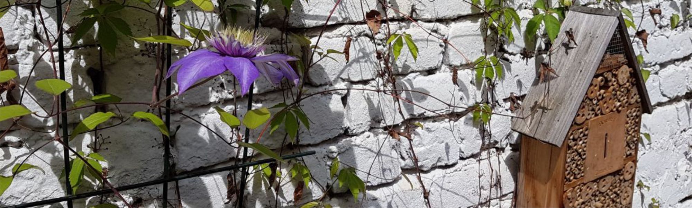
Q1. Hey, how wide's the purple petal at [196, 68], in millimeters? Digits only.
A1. 27

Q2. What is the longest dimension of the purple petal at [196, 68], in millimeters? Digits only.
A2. 59

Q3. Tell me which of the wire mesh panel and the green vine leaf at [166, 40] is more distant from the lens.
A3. wire mesh panel

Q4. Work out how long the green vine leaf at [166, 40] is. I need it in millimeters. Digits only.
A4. 61

